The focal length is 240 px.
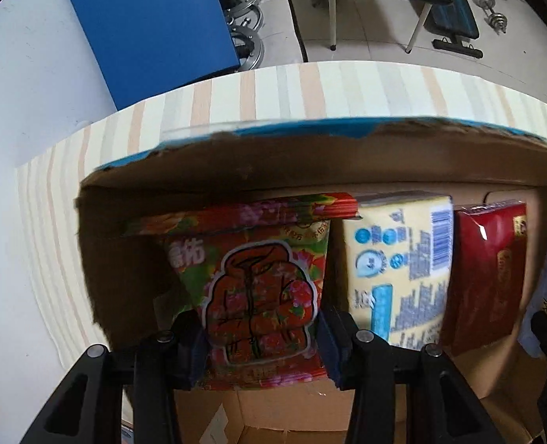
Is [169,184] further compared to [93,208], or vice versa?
[169,184]

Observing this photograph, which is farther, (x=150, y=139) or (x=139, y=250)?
(x=150, y=139)

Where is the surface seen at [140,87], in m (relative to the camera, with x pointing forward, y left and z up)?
(0.406, 0.284, 0.295)

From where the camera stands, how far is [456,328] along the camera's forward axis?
130mm

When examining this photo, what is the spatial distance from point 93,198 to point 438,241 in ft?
0.48

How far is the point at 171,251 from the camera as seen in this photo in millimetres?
75

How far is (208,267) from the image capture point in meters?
0.08

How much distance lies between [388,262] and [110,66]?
607 mm

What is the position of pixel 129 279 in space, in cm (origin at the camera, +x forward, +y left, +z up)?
(8.2, 5.8, -2.3)

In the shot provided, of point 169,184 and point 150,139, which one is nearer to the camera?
point 169,184

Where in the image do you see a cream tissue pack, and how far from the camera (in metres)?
[398,266], 0.099 metres

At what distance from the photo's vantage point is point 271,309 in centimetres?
8.7

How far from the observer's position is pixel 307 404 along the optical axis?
0.17 metres

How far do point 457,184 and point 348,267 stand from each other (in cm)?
10.8

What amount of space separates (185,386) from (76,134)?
0.27 meters

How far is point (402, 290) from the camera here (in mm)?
101

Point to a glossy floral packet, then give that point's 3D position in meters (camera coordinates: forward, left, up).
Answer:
(260,298), at (0.085, 0.005, -0.028)

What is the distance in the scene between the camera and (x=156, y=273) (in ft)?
0.33

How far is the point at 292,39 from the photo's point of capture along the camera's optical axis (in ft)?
1.31
